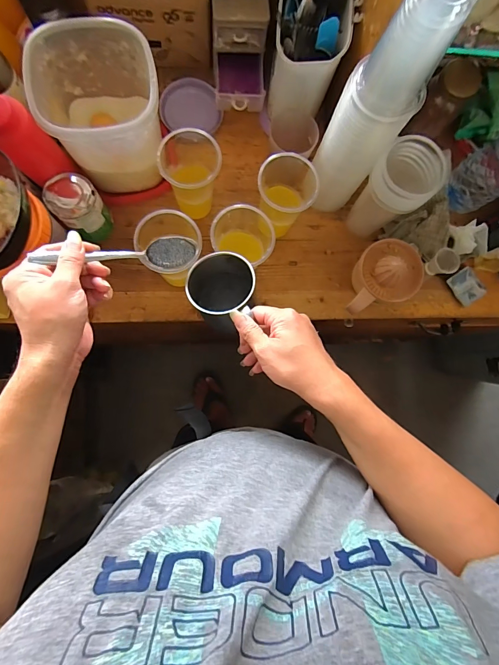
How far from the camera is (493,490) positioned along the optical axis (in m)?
1.49

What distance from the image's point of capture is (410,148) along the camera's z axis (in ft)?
1.65

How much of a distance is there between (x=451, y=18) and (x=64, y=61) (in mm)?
505

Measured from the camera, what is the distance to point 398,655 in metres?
0.17

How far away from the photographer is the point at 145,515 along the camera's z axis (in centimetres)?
27.1

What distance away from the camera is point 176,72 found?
660mm

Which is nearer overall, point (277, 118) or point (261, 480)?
point (261, 480)

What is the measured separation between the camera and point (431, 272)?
1.995 ft

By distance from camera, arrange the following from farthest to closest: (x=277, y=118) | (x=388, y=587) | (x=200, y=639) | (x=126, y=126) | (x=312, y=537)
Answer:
(x=277, y=118) > (x=126, y=126) > (x=312, y=537) > (x=388, y=587) > (x=200, y=639)

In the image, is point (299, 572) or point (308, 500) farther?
point (308, 500)

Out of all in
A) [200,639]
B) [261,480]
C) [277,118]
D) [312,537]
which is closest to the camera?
[200,639]

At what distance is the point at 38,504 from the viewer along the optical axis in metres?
0.34

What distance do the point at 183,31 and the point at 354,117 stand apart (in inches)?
14.17

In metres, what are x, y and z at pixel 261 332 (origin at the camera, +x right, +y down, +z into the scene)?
(0.013, 0.000, 0.386)

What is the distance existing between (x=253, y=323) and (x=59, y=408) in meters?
0.21

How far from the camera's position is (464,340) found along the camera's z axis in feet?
4.11

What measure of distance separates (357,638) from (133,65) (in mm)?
705

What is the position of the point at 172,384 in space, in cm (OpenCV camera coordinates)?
(-32.0, 21.4, 145.9)

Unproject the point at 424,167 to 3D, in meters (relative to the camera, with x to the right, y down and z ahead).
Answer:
(0.248, -0.235, 0.496)

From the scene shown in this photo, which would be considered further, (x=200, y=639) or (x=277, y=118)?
(x=277, y=118)

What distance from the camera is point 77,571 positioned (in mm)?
222

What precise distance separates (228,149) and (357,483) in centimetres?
61.0

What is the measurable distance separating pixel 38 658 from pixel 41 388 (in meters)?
0.20
